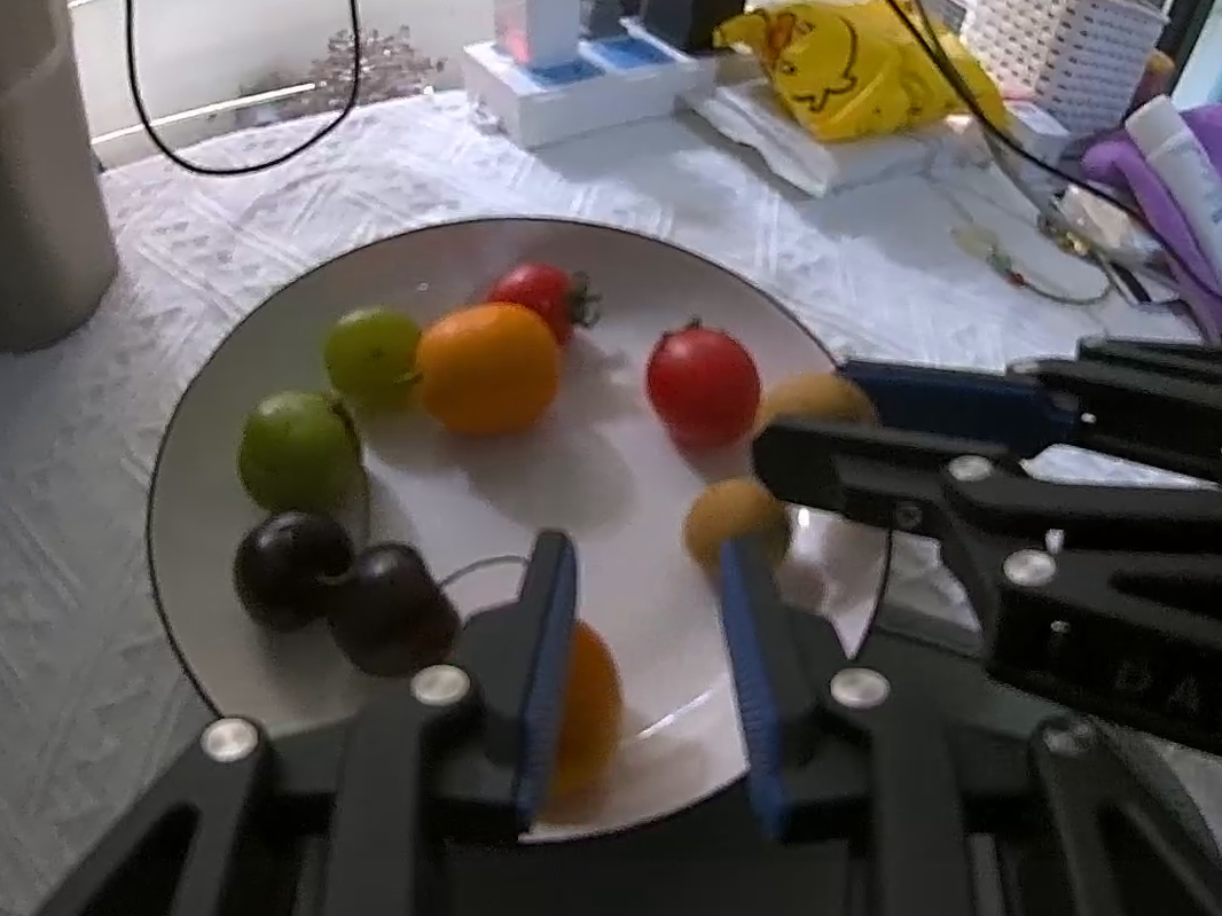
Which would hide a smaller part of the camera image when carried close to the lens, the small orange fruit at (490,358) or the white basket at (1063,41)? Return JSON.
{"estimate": "the small orange fruit"}
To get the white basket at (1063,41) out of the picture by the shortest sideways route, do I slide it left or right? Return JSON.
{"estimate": "right"}
